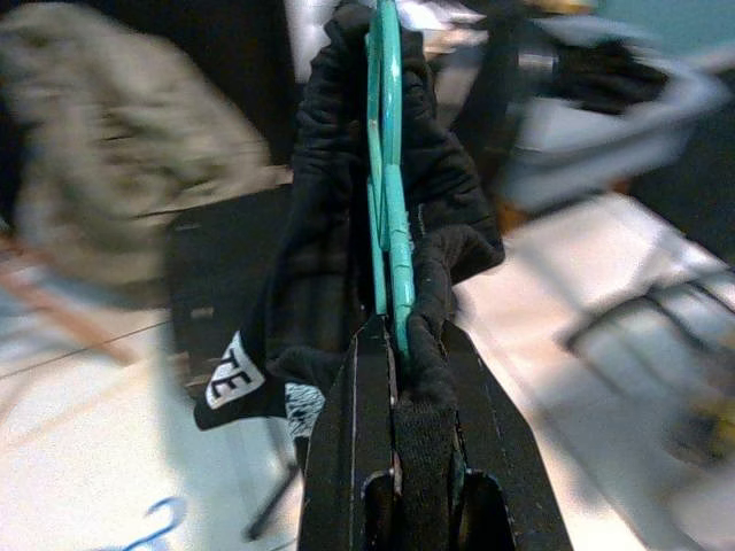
<question>i need the depth for the surface at (333, 279)
Answer in centimetres. A rough figure will do. Write numbers in words.</question>
<answer>Sixteen centimetres.</answer>
<question>Which is at a greater distance from the camera, the surface at (656, 95) or the surface at (304, 276)?</question>
<answer>The surface at (656, 95).</answer>
<question>What's the camera depth reading for the surface at (461, 509)? Answer in centimetres. A rough figure will do. Write numbers in words.</question>
<answer>Six centimetres.</answer>
<question>Which of the surface at (411, 131) and the surface at (178, 246) is at the greater distance from the camera?</question>
<answer>The surface at (178, 246).</answer>
<question>Does the surface at (333, 55) fall at a range of less than 7 centimetres from the camera?</question>
<answer>No.</answer>
